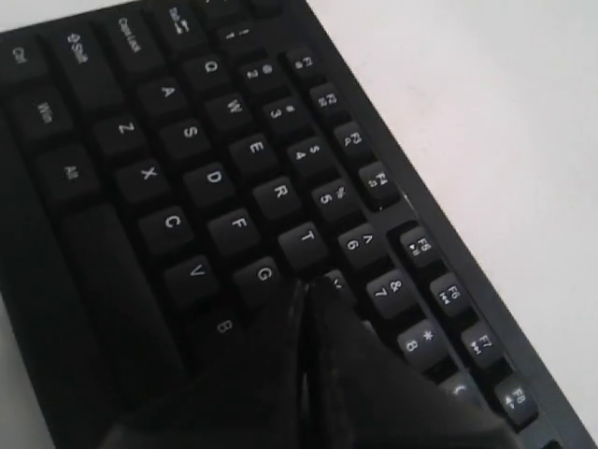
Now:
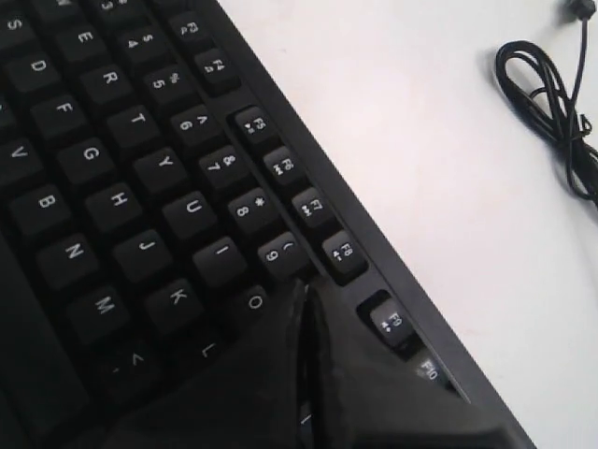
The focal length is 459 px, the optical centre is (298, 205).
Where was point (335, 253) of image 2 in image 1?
[507, 402]
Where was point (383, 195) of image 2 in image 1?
[528, 316]
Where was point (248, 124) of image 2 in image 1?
[411, 247]
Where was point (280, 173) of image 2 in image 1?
[446, 304]
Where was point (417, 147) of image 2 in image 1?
[560, 262]
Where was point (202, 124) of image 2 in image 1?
[366, 245]
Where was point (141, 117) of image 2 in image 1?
[309, 236]
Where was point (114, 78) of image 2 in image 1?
[283, 193]
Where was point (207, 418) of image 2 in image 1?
on the gripper
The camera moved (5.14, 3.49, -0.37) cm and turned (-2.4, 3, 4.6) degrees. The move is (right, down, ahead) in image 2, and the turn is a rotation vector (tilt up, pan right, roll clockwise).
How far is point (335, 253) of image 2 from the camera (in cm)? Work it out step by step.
Match in image 1: (507, 402)
Lens distortion: small
With the camera's turn undone = (507, 402) rotated by (2.4, -3, -4.6) degrees = (489, 360)
Disparity in x = 489 - 335 = 154 px
Pixels from centre = 489 - 298 = 191 px
Depth = (focal length * move right - pixels from centre * move ahead) / disparity = (459 * 5.14 - 191 * (-0.37)) / 154 = (2359.26 - (-70.67)) / 154 = 2429.93 / 154 = 15.8 cm
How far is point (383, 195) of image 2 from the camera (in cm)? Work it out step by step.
Match in image 1: (528, 316)
Lens distortion: small
With the camera's turn undone = (528, 316) rotated by (2.4, -3, -4.6) degrees = (504, 276)
Disparity in x = 504 - 383 = 121 px
Pixels from centre = 504 - 298 = 206 px
Depth = (focal length * move right - pixels from centre * move ahead) / disparity = (459 * 5.14 - 206 * (-0.37)) / 121 = (2359.26 - (-76.22)) / 121 = 2435.48 / 121 = 20.1 cm
